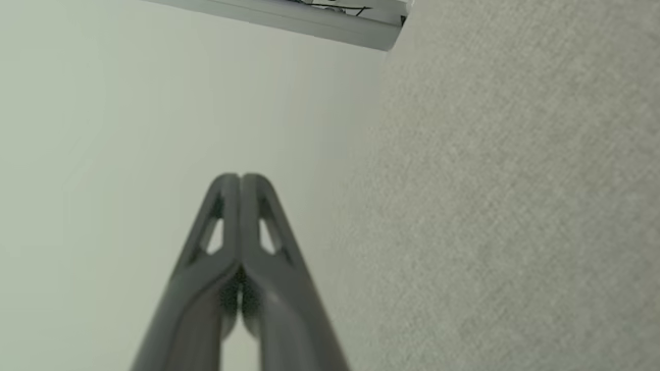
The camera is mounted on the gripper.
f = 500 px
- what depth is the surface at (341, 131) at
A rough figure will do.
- approximately 0.78m
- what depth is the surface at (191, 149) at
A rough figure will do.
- approximately 0.76m
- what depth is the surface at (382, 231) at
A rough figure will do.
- approximately 0.34m
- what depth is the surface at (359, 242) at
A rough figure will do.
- approximately 0.37m
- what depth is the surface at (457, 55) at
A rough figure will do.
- approximately 0.29m
